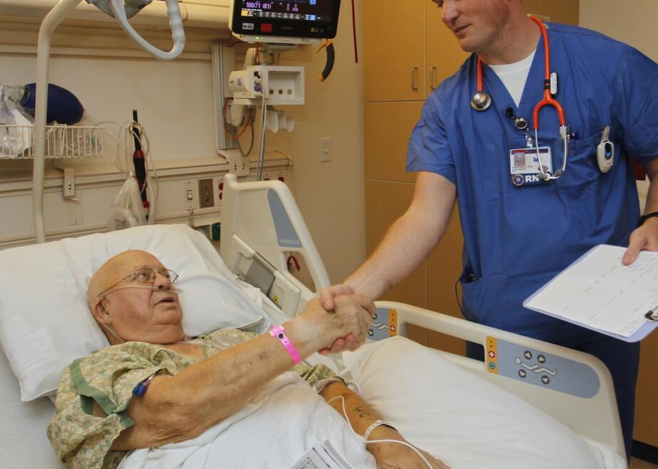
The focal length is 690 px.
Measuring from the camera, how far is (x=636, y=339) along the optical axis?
1.11m

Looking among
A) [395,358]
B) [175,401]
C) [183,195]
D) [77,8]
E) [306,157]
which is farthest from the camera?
[306,157]

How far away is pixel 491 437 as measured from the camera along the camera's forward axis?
1.37 meters

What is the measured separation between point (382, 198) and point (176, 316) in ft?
5.99

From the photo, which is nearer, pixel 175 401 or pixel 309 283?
pixel 175 401

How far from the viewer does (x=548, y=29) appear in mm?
1690

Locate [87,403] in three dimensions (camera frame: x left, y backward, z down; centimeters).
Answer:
(49, -141, 34)

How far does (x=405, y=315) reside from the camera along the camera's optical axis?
5.87ft

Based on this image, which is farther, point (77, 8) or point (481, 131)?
point (77, 8)

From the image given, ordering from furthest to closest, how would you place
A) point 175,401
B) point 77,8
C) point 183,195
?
point 183,195
point 77,8
point 175,401

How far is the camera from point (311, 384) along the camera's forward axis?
1668mm

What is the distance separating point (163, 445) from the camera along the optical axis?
4.49 ft

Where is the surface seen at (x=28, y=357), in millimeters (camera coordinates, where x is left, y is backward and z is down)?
(685, -1594, 279)

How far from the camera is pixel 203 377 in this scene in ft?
4.36

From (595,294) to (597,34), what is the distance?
721 millimetres

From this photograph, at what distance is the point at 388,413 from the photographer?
1.54 meters

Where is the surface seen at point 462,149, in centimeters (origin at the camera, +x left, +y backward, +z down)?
(-34, -175, -22)

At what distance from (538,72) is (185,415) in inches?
43.9

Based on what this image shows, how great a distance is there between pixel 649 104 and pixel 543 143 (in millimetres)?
263

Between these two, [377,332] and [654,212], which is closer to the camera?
[654,212]

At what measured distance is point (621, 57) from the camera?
5.30 ft

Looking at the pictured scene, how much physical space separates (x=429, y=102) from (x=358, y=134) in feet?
5.30

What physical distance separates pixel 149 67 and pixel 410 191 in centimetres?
132
